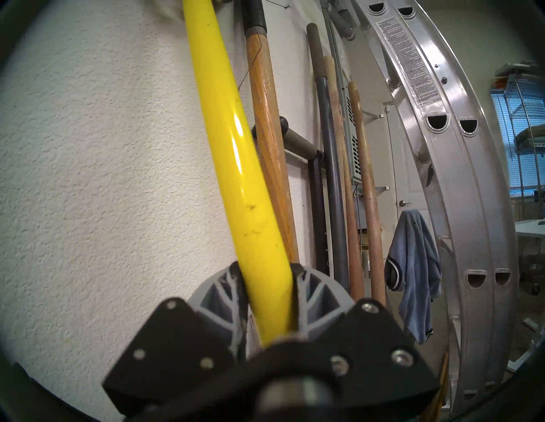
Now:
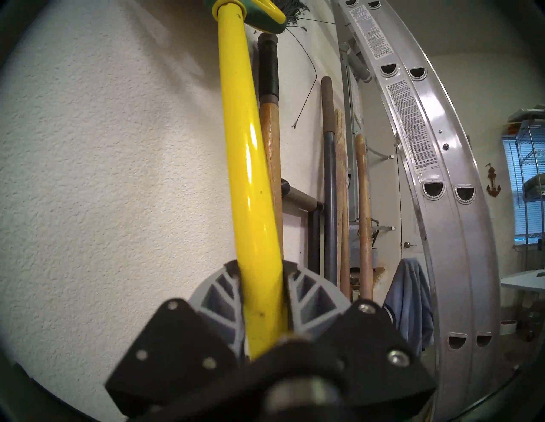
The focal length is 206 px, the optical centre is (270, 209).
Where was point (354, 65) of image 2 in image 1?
[336, 22]
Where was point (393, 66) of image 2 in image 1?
[381, 5]
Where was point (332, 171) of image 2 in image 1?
[329, 116]
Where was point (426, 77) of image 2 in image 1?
[415, 16]
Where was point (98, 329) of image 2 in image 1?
[85, 291]
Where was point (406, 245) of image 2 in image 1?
[402, 204]
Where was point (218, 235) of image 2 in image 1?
[216, 180]
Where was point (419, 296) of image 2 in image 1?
[423, 246]
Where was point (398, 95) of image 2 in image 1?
[390, 31]
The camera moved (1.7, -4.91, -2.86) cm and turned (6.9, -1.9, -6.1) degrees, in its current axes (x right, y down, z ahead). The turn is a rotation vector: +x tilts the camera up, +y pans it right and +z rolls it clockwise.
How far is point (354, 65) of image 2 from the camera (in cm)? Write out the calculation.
In image 1: (336, 22)
Lens distortion: too large to triangulate
Depth ~ 171.4 cm
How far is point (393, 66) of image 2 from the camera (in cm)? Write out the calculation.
In image 1: (381, 5)
Lens distortion: too large to triangulate
Depth ~ 42.5 cm
